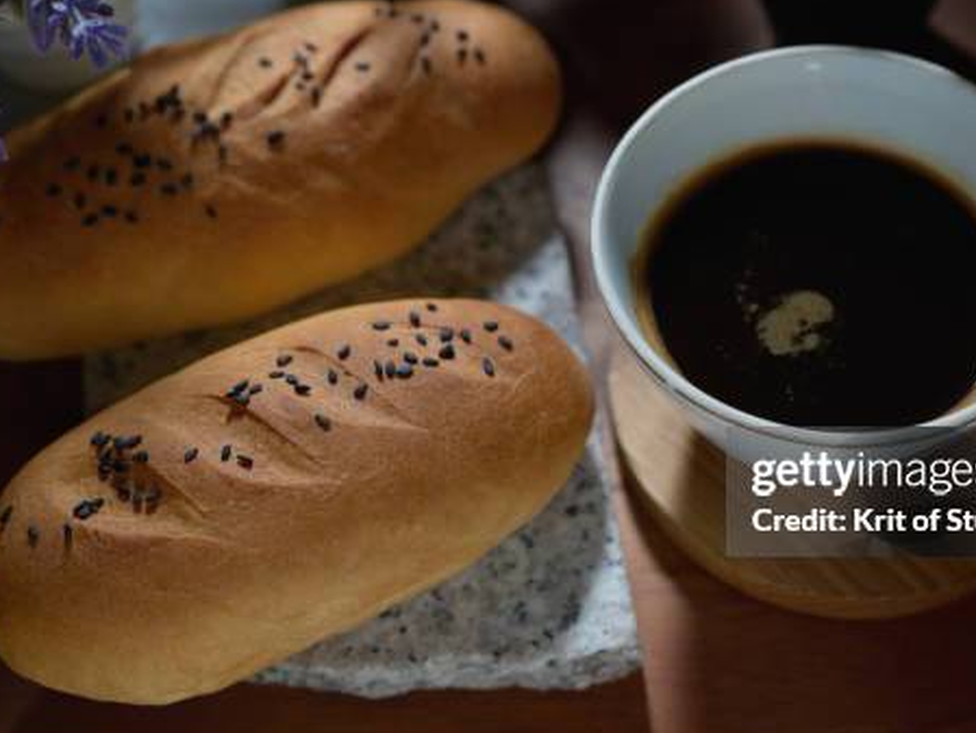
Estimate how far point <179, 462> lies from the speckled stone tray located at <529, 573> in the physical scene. 7.4 centimetres
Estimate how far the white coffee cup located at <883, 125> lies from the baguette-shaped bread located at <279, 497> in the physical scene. 14.0 centimetres
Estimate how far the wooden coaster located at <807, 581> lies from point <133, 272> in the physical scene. 14.9 centimetres
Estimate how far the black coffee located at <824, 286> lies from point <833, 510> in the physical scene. 4.5 centimetres
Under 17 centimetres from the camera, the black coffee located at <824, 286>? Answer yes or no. no
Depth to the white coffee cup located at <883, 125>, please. 41.7 centimetres
